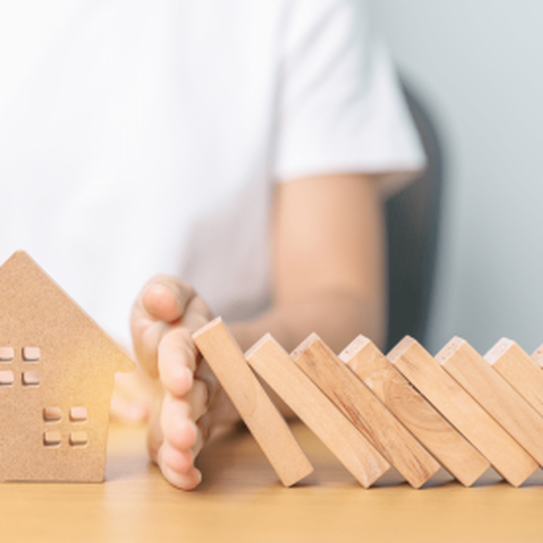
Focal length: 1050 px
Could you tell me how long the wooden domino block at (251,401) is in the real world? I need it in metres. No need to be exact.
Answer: I'd say 0.07 metres.
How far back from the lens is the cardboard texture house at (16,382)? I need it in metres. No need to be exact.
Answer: The depth is 0.43 metres.
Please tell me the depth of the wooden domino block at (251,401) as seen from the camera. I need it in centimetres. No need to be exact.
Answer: About 43 centimetres.
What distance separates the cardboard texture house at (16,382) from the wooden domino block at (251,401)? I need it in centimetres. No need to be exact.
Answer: Estimated: 10 centimetres.
